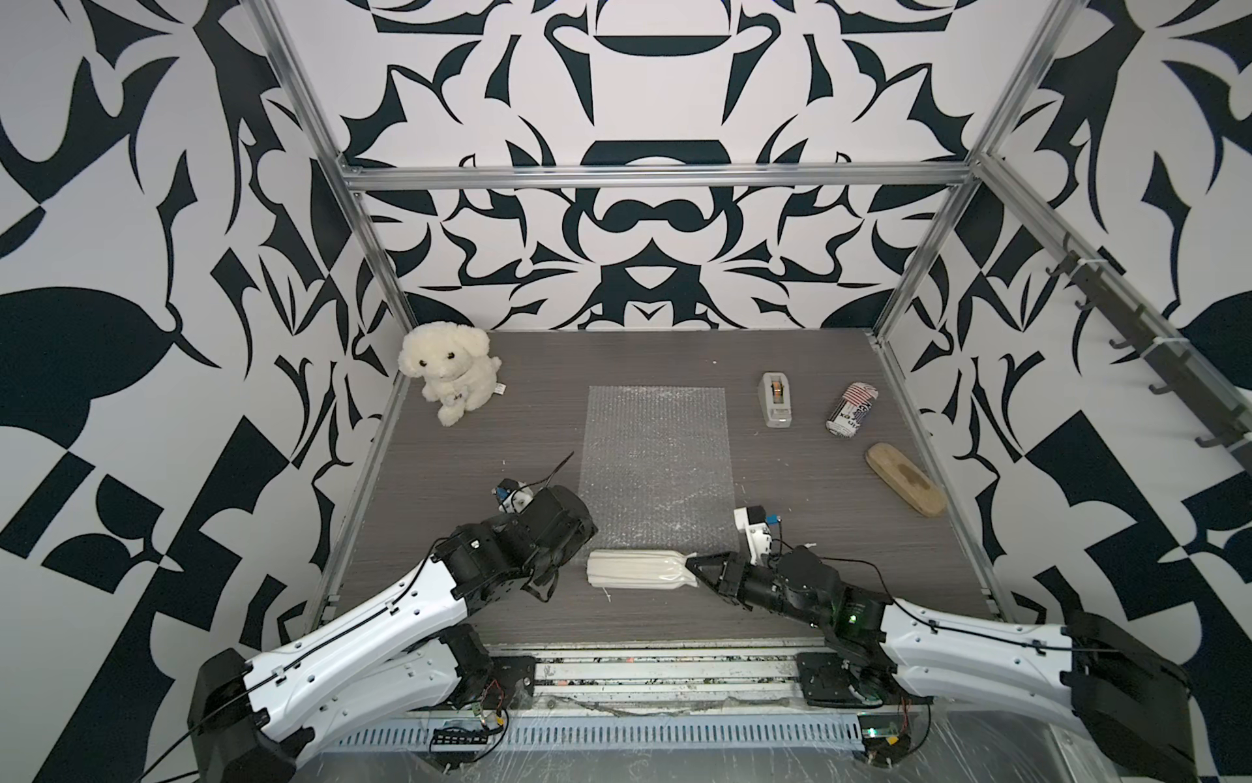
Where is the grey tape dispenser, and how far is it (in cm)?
(776, 389), 105.5 cm
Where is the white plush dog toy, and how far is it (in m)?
(461, 374), 0.992 m
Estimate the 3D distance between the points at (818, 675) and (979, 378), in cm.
62.3
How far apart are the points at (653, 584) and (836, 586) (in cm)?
30.2
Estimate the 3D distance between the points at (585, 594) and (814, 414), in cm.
59.4
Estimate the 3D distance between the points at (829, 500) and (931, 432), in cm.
34.4
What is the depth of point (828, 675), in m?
0.76
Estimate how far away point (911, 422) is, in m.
1.10
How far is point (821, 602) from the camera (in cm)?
62.1
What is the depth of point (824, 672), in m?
0.76
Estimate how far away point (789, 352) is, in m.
1.24
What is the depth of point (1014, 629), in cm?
51.5
